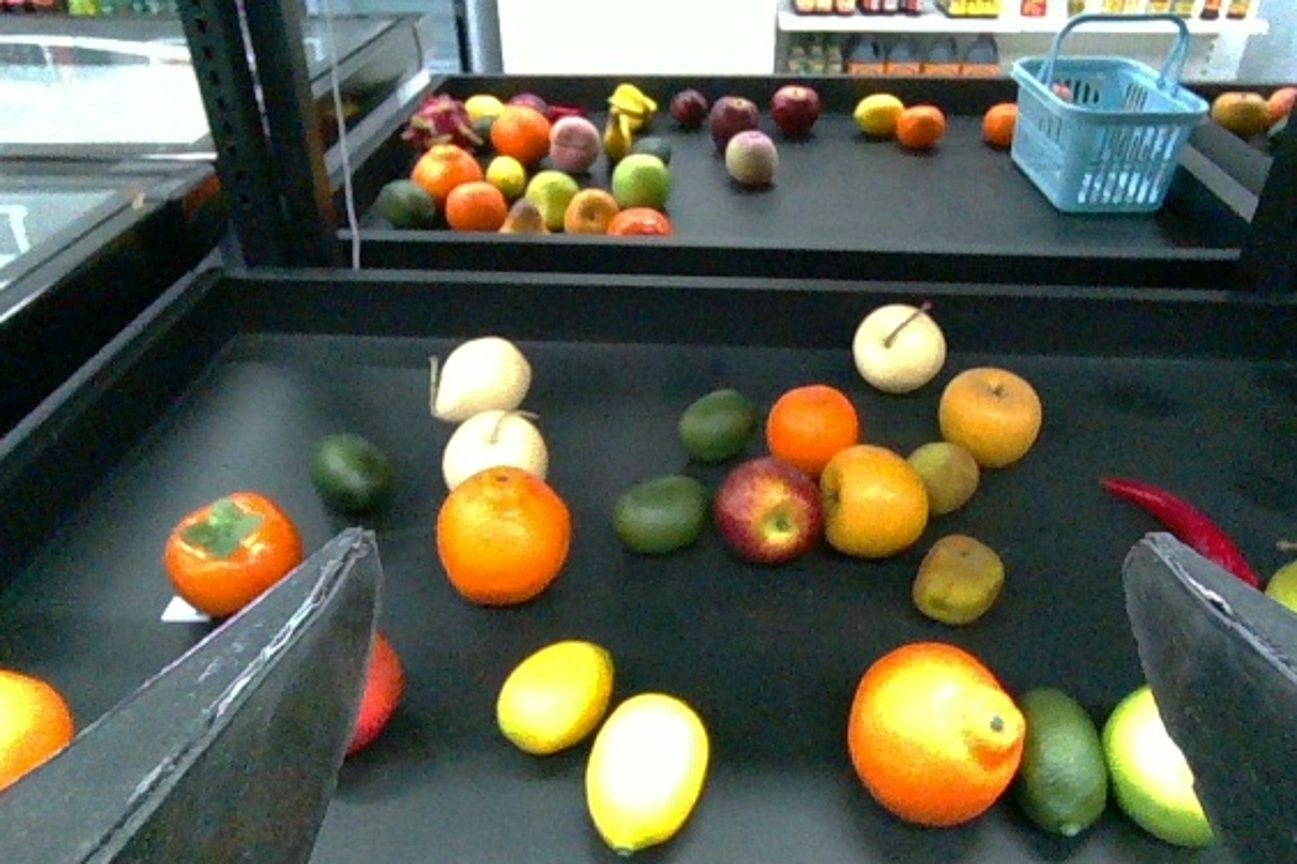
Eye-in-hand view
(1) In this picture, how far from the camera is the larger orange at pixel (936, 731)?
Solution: 50.2 cm.
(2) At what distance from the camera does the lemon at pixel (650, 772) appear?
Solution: 51.1 cm.
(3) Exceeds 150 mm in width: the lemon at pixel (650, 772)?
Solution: No.
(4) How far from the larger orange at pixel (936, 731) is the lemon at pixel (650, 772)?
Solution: 16.0 cm.
